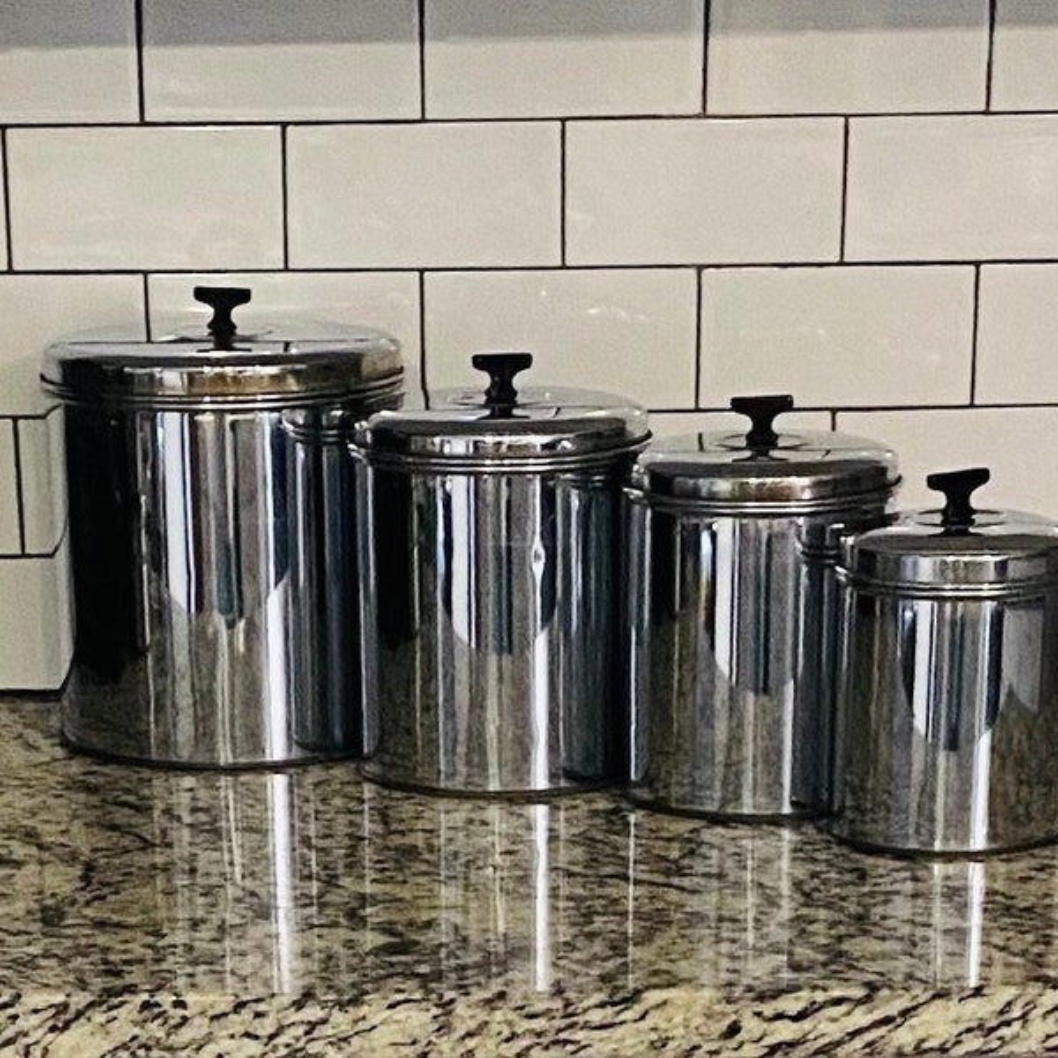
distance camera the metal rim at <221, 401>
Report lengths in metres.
1.49
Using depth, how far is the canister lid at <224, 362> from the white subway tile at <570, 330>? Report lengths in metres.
0.24
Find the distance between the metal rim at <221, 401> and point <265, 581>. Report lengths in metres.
0.09
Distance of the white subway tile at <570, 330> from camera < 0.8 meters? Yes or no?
no
